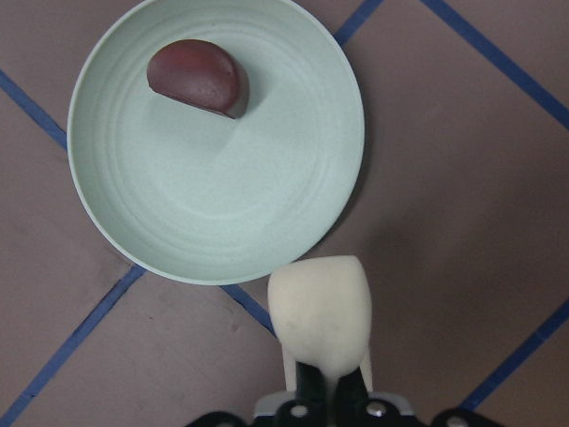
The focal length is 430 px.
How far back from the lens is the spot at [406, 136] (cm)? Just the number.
29.7
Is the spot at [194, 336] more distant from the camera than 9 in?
Yes
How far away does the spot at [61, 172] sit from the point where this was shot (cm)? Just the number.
32.7
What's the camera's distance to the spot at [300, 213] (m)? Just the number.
0.300
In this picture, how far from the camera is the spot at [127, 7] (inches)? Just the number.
12.4
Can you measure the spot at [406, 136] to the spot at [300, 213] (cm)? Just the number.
9.0
